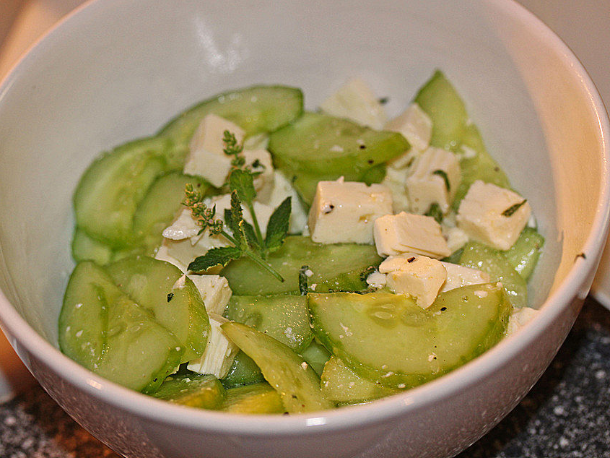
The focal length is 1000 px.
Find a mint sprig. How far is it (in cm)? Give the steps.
Position in the image: (236, 219)
Edges: (227, 131), (245, 255)
Apparent span = sqrt((245 - 227)**2 + (255 - 131)**2) = 125 px
Physical span ~ 3.3 cm
Depth = focal length * physical span / apparent span = 1000 * 3.3 / 125 = 26.4 cm
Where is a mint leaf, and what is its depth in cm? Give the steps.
Position in the image: (279, 225)
Edges: (269, 251), (289, 196)
Apparent span = sqrt((289 - 269)**2 + (251 - 196)**2) = 59 px
Physical span ~ 1.5 cm
Depth = focal length * physical span / apparent span = 1000 * 1.5 / 59 = 25.4 cm
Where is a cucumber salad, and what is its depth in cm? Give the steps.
Position in the image: (297, 251)
Edges: (69, 280), (531, 222)
Apparent span = sqrt((531 - 69)**2 + (280 - 222)**2) = 466 px
Physical span ~ 12.4 cm
Depth = focal length * physical span / apparent span = 1000 * 12.4 / 466 = 26.6 cm
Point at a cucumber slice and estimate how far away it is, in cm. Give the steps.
Position in the image: (408, 331)
Edges: (317, 336), (505, 326)
Apparent span = sqrt((505 - 317)**2 + (336 - 326)**2) = 188 px
Physical span ~ 4.4 cm
Depth = focal length * physical span / apparent span = 1000 * 4.4 / 188 = 23.4 cm
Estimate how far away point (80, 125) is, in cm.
29.5
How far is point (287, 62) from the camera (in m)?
0.316
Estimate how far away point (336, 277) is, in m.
0.258
